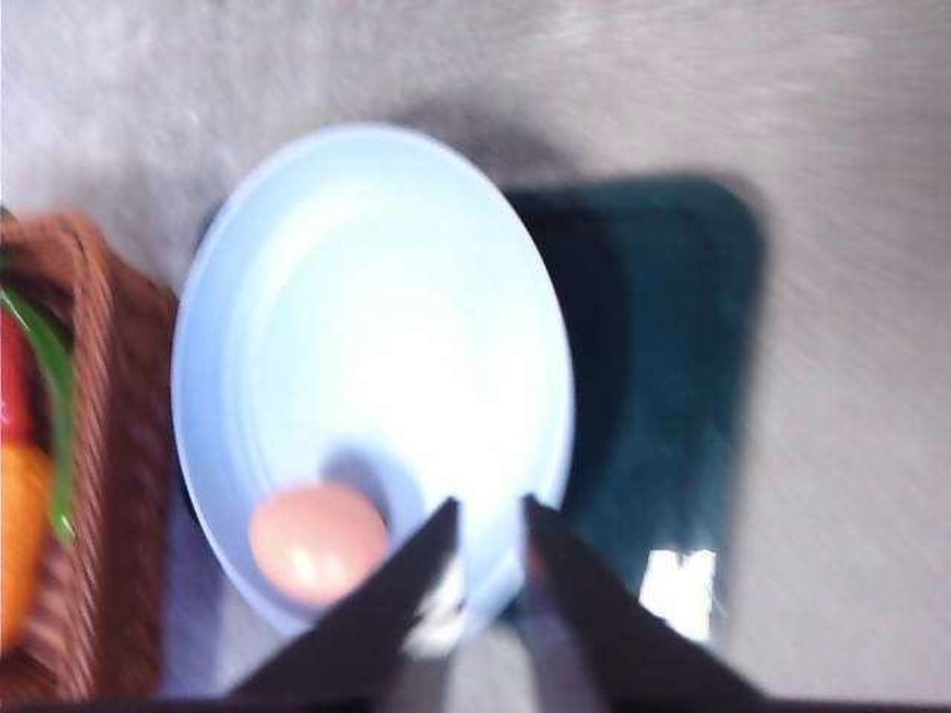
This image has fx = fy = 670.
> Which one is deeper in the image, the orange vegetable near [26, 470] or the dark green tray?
the orange vegetable
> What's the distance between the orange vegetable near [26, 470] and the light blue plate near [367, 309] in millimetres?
236 mm
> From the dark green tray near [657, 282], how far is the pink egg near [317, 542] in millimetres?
152 mm
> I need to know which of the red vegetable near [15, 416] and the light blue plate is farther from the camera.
the red vegetable
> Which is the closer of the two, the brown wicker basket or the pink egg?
the pink egg
